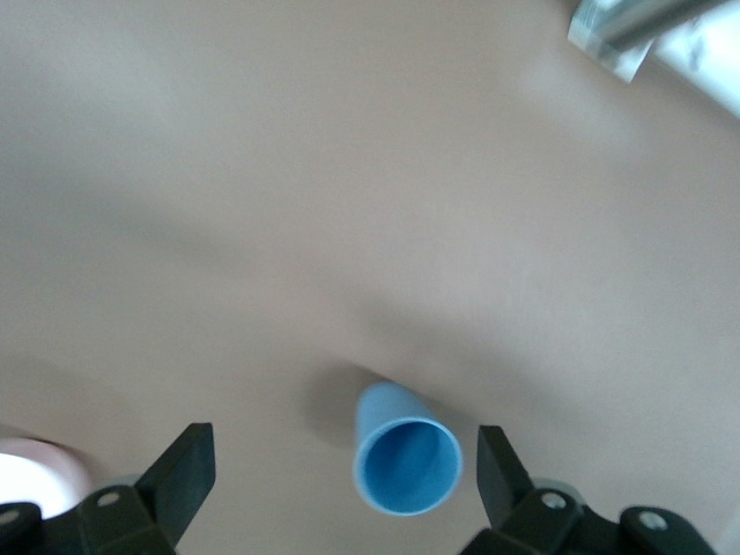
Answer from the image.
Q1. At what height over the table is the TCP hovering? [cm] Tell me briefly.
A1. I'd estimate 25.2 centimeters.

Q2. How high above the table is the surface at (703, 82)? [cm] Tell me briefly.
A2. Its height is 1.7 centimeters.

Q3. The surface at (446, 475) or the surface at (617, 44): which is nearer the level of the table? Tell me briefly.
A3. The surface at (617, 44) is lower.

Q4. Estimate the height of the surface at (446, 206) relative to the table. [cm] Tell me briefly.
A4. Its height is 0.0 centimeters.

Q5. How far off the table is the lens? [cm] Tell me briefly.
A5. The camera is at 40.4 centimeters.

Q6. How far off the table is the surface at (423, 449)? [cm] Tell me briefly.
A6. It's 4.4 centimeters up.

